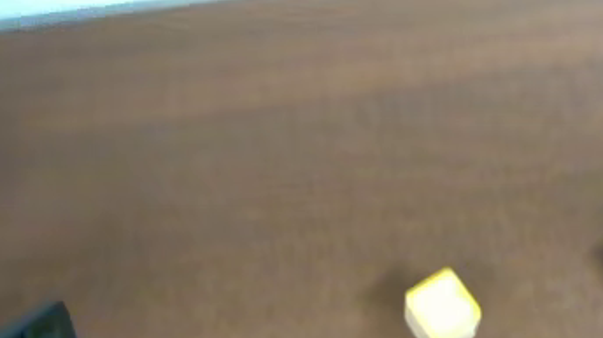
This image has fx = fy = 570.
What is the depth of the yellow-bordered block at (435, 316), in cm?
29.8
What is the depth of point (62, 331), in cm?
9.0
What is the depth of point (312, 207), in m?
0.38
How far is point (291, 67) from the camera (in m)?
0.47
